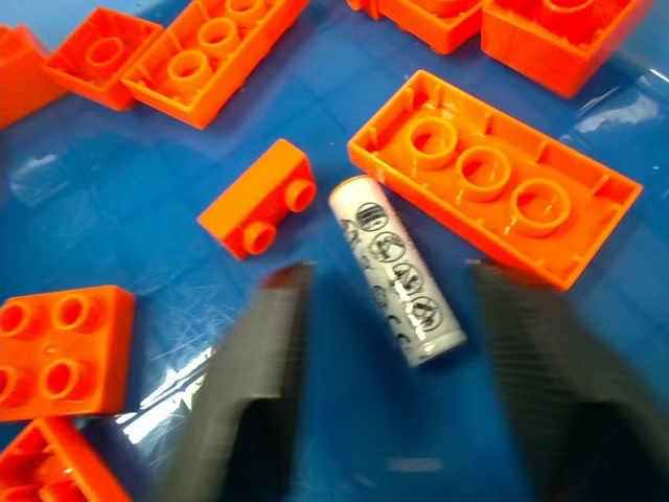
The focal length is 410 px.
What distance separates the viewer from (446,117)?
0.119 m

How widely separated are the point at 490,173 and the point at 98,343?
0.365ft

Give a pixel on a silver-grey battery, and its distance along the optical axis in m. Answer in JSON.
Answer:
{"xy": [397, 273], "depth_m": 0.098}

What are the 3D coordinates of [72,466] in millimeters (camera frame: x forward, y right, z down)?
(90, -57, 48)

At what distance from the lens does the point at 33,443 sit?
9.7cm

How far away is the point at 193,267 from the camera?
0.399ft

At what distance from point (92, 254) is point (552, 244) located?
0.432 ft

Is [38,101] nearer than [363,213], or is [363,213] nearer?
[363,213]

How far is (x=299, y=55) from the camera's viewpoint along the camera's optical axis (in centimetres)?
14.6

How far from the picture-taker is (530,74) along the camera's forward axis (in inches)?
4.85

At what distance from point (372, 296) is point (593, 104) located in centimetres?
8.6

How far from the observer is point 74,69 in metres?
0.144

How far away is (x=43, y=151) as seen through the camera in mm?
148

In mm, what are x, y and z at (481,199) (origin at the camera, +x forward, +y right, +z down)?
(105, 39, -13)

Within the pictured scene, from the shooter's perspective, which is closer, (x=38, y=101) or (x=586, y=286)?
(x=586, y=286)

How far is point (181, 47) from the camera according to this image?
5.51 inches

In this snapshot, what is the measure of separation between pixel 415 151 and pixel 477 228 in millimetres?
27
